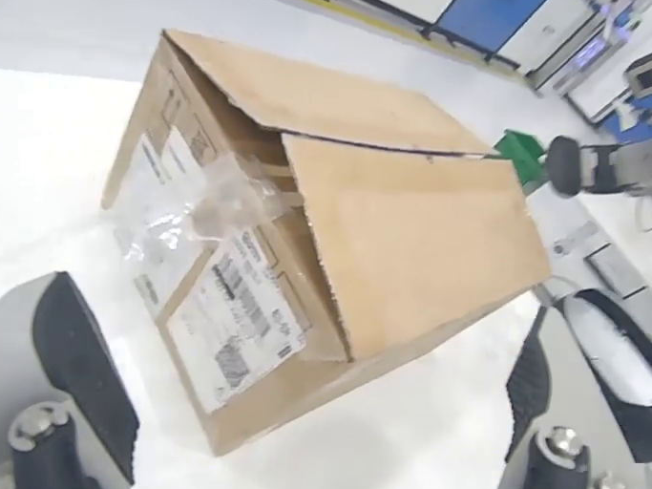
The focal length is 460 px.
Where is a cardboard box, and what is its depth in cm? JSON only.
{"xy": [389, 246], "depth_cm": 26.6}
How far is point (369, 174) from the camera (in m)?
0.279
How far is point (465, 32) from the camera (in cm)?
401.7
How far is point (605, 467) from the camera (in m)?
0.082
